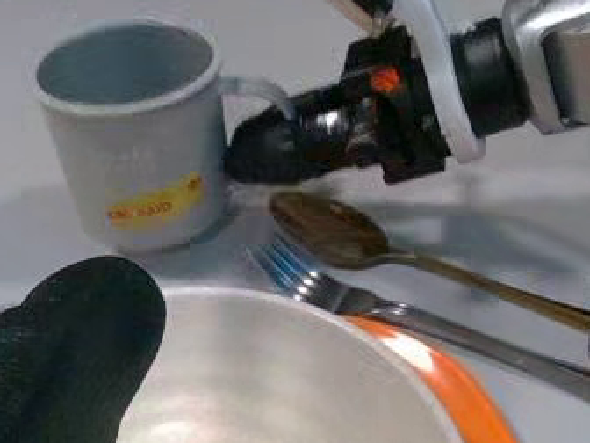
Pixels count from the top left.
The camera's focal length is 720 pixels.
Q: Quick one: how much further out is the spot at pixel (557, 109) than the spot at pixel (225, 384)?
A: 5.3 cm.
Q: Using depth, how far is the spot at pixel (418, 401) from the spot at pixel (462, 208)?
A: 18.7 cm.
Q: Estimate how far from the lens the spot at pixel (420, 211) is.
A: 36.0 cm.
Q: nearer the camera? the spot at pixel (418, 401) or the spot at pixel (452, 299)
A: The spot at pixel (418, 401).
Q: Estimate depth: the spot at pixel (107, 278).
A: 8.8 cm.
